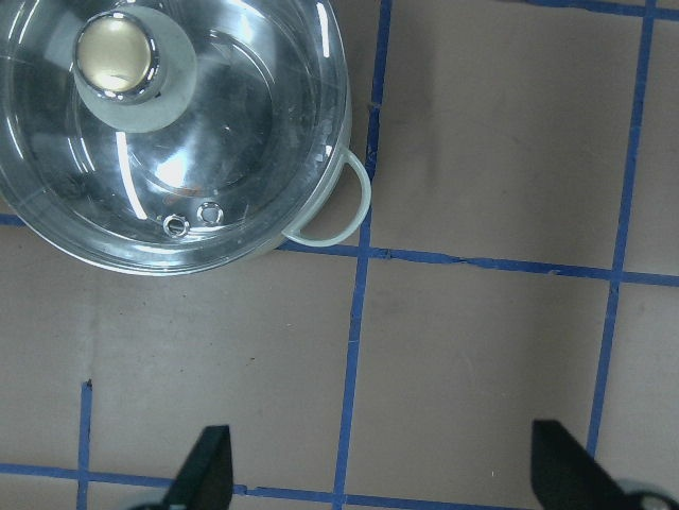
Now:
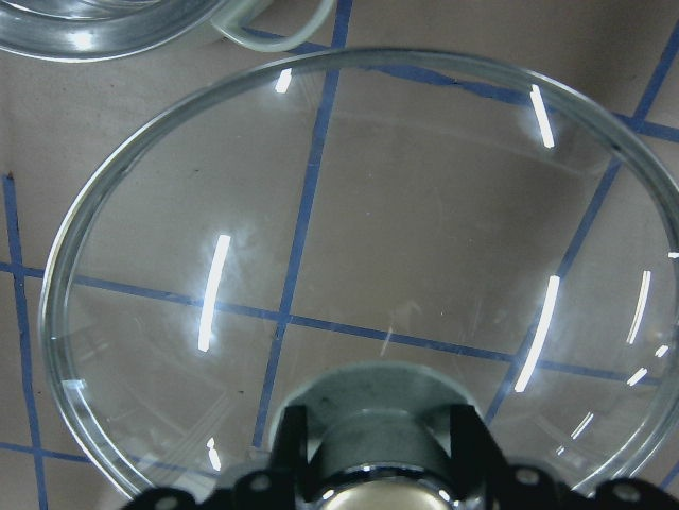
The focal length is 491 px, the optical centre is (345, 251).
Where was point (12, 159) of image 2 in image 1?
[92, 368]
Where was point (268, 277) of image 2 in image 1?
[321, 455]
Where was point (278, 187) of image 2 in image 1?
[324, 365]
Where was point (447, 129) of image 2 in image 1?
[462, 297]
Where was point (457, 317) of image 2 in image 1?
[507, 475]
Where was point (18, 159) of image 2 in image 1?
[98, 367]
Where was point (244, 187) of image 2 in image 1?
[295, 368]
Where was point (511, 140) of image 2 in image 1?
[517, 300]
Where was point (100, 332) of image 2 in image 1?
out of view
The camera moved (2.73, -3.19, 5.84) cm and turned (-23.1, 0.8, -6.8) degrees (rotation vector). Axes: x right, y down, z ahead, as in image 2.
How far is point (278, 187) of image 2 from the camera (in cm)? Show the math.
Match in image 1: (324, 365)
Lens distortion: small
Without the rotation = (324, 365) rotated by (23.1, -0.8, 6.8) degrees = (316, 161)
Shift in x = 316 − 278 = 38 px
Pixels from centre = 316 − 345 = -29 px
Depth = (focal length × move right − pixels from centre × move ahead) / shift = (491 × 2.73 − (-29) × 5.84) / 38 = (1340.43 − (-169.36)) / 38 = 1509.79 / 38 = 39.7 cm
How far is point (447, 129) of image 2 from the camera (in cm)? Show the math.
Match in image 1: (462, 297)
Lens distortion: small
Without the rotation = (462, 297) rotated by (23.1, -0.8, 6.8) degrees = (465, 109)
Shift in y = 109 − 129 = -20 px
Pixels from centre = 109 − 251 = -142 px
Depth = (focal length × move down − pixels from centre × move ahead) / shift = (491 × (-3.19) − (-142) × 5.84) / (-20) = (-1566.29 − (-829.28)) / (-20) = -737.01 / (-20) = 36.9 cm
